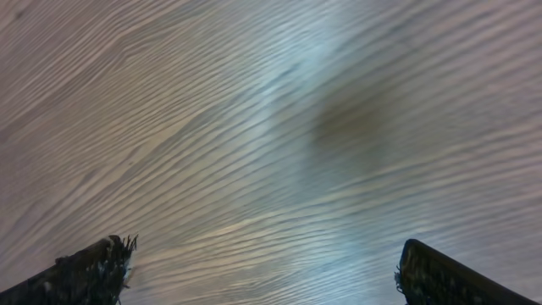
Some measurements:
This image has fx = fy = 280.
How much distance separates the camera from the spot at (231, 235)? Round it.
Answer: 12 inches
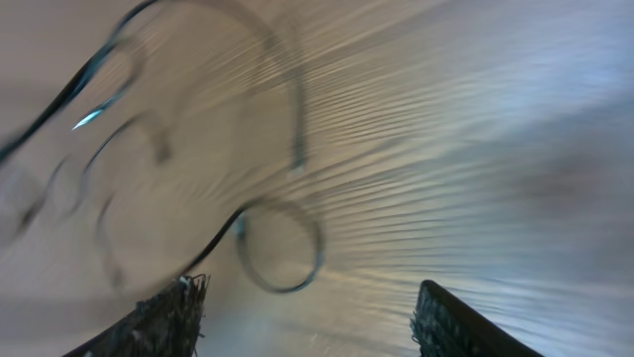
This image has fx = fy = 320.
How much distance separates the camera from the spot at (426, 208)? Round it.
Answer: 11 inches
